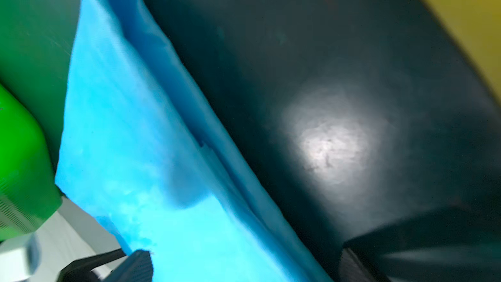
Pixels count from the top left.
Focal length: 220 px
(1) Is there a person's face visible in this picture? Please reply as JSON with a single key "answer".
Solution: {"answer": "no"}
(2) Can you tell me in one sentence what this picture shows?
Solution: A close-up view of a bright blue, folded sheet-like material lying against a dark, slightly shiny surface, with a bright green object at the left edge.
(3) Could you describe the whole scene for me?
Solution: A bright blue, cloth-like sheet with a folded edge runs diagonally across the left and lower middle, next to a dark surface with a soft patch of reflected light. A vivid green object sits at the left edge, and a patch of yellow shows in the top right corner. Dark parts, probably belonging to the gripper, poke in along the bottom.
(4) From the wrist cam's point of view, where is the blue fabric at (144, 154) relative to the gripper's aim, horizontally and vertically?
Solution: left by 0.047 m and up by 0.040 m
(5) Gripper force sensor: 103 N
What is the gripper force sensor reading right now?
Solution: 103 N
(6) How far left or right, up or down, and forward or back must the fingertips move to reach the point at (494, 20)?
Solution: right by 0.047 m, up by 0.089 m and back by 0.012 m
